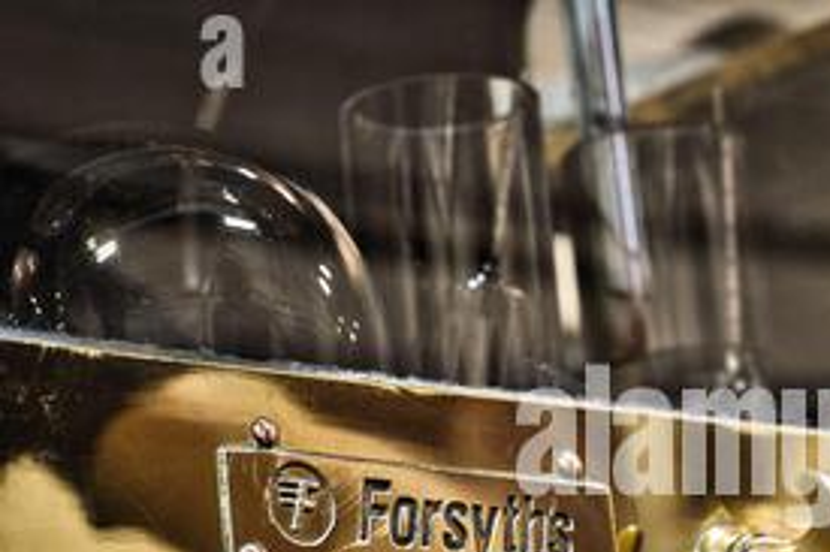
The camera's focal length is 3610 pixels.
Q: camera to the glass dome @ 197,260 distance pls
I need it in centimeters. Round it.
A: 145 centimeters
